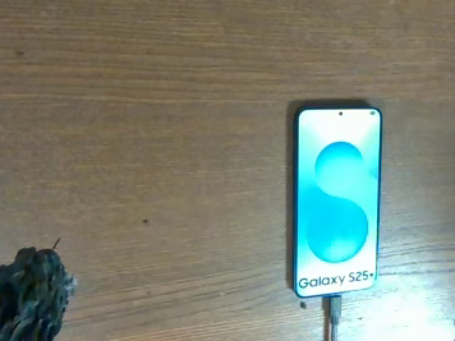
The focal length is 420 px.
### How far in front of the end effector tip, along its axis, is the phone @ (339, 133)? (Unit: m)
0.231 m forward.

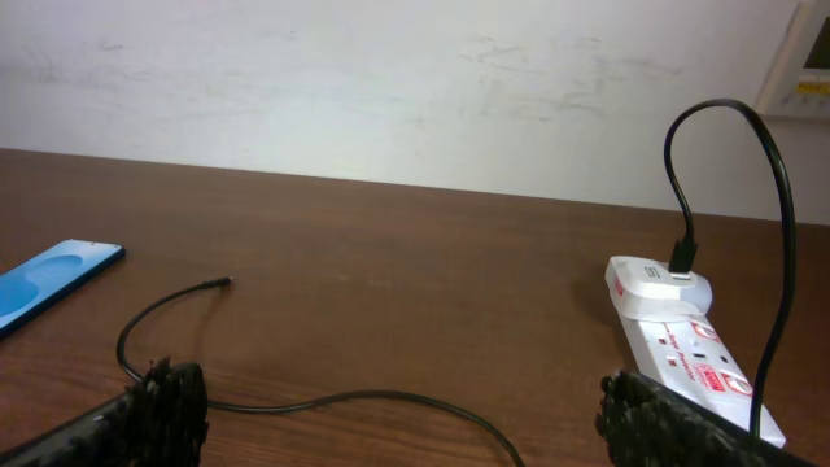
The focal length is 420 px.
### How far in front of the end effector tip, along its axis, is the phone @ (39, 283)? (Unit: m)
0.255 m forward.

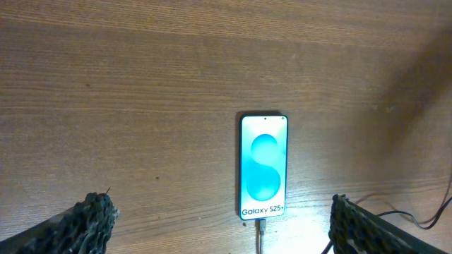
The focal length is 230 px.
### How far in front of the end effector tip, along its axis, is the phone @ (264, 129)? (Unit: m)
0.231 m forward.

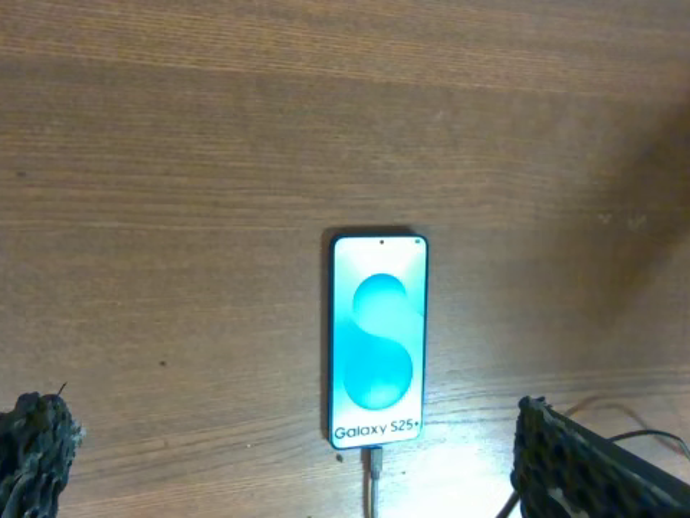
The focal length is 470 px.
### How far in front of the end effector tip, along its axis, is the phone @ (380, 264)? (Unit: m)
0.231 m forward.

